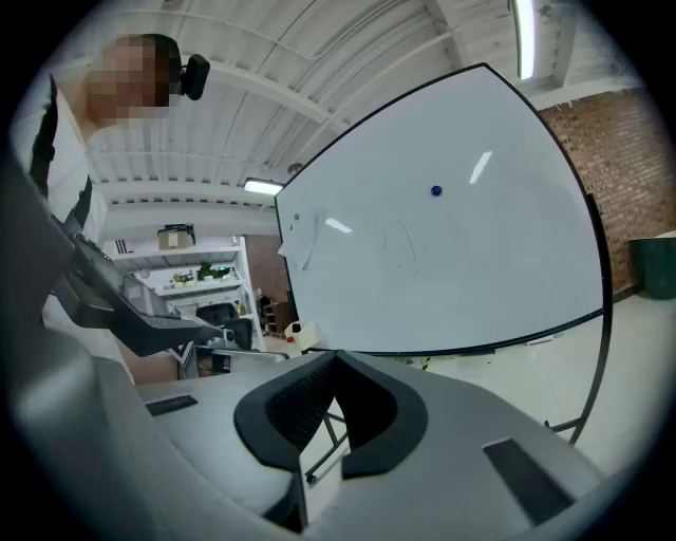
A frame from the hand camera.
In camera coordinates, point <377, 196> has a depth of 534 mm.
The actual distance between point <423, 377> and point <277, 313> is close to 5312 mm.
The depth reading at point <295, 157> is 2003 mm.
